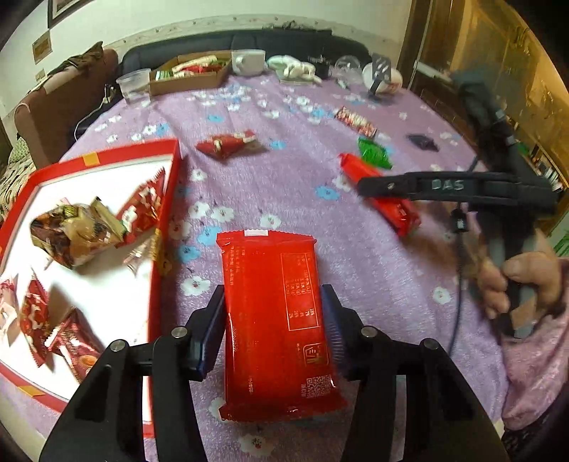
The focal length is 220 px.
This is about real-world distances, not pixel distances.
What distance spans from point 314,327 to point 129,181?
0.225 m

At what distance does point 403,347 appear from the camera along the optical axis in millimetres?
67

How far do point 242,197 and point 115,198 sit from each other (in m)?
0.135

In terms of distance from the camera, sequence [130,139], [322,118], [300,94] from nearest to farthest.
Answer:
[130,139]
[322,118]
[300,94]

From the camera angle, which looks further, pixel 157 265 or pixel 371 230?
pixel 371 230

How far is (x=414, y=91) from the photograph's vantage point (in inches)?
40.79

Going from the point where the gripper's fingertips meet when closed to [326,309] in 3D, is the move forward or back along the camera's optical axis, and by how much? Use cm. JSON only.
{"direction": "back", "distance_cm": 3.2}

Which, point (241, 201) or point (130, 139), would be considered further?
point (130, 139)

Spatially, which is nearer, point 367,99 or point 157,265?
point 157,265

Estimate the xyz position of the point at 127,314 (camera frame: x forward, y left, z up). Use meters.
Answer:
(0.123, 0.104, -0.058)

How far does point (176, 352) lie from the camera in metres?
0.064

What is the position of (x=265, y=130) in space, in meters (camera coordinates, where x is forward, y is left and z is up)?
(0.271, 0.012, 0.137)

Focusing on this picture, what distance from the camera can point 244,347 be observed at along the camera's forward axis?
0.091 m

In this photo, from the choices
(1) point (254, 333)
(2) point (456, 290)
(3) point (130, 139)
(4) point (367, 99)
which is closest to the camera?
(1) point (254, 333)

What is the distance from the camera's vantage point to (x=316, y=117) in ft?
0.999

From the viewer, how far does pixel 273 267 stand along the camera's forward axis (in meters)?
0.114

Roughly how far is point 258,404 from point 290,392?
16mm

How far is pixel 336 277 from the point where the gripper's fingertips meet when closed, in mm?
55

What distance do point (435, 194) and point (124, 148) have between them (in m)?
0.295

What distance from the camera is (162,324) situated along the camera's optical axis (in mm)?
125

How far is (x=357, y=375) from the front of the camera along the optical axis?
0.062 meters

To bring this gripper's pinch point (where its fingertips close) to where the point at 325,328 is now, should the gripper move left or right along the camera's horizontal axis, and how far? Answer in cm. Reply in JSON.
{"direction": "right", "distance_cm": 2.5}

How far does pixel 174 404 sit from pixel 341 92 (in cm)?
56.2

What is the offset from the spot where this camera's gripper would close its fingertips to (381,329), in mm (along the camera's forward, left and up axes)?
(4, -78, -35)

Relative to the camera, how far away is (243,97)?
0.331m

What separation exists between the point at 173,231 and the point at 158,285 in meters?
0.054

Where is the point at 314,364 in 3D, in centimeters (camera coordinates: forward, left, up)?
(8.9, -1.9, -6.2)
